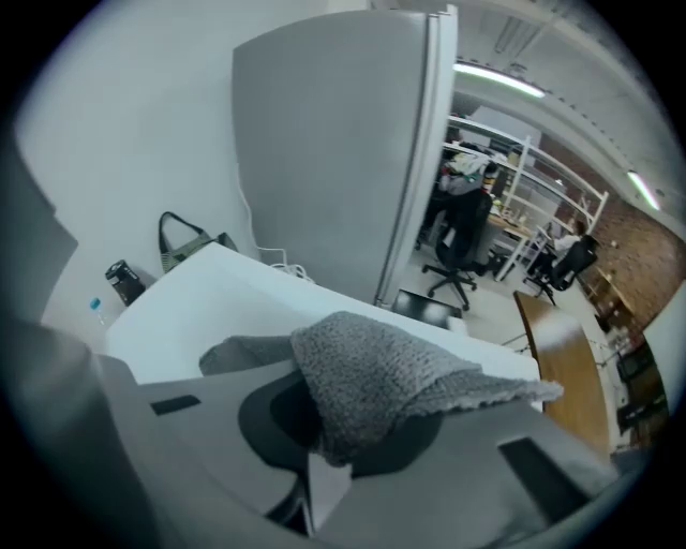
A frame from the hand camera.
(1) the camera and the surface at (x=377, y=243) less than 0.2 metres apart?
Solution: No
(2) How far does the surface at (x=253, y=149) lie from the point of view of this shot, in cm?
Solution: 34.3 centimetres
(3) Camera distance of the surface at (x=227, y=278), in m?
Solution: 0.187 metres
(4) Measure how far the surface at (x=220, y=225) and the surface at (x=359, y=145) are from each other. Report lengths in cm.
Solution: 53.9 centimetres
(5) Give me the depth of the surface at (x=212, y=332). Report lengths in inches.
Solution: 5.2 inches
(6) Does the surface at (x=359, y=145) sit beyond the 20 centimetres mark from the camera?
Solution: Yes
